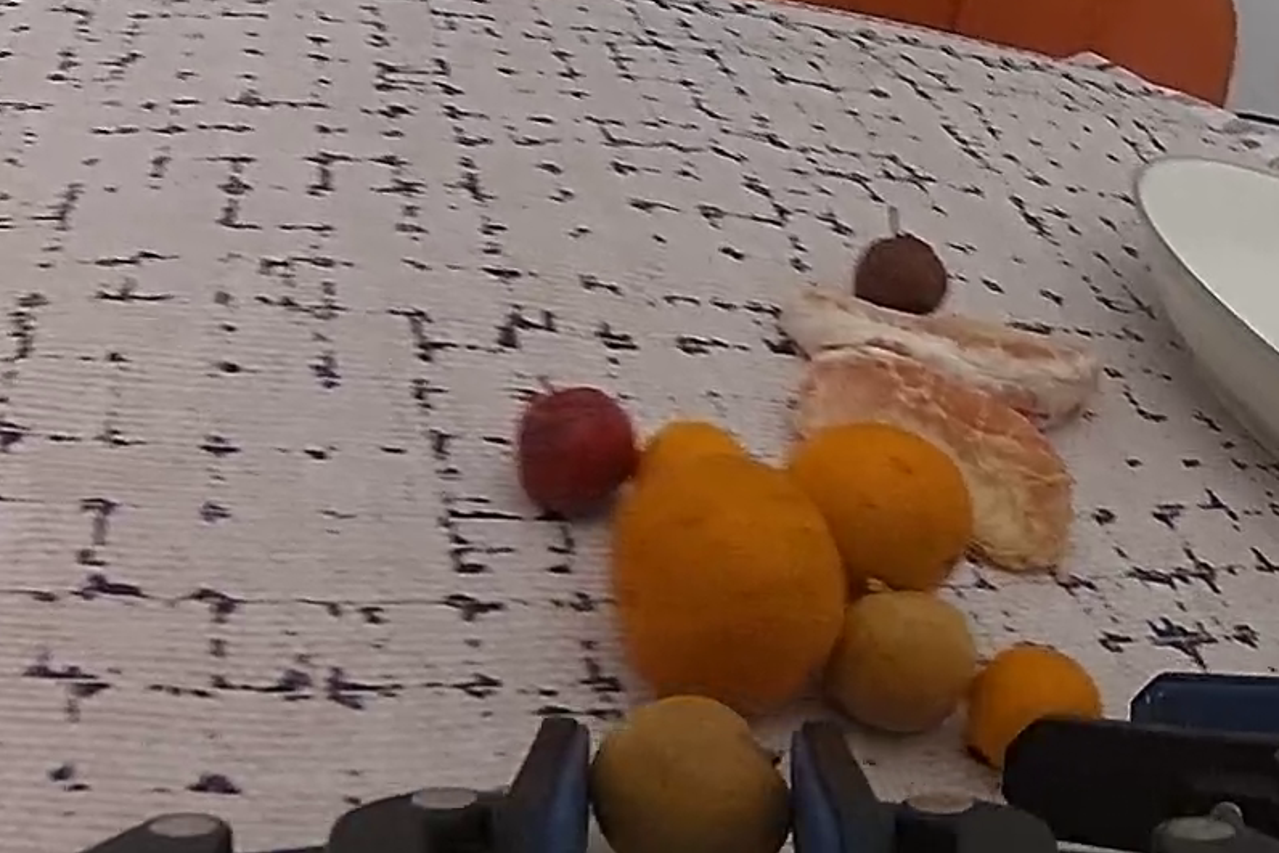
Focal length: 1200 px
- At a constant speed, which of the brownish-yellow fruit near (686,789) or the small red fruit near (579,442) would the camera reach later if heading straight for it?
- The small red fruit.
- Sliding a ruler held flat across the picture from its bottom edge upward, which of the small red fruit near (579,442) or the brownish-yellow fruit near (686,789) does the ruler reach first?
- The brownish-yellow fruit.
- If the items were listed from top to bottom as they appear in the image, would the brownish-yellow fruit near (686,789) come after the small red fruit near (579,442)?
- Yes.
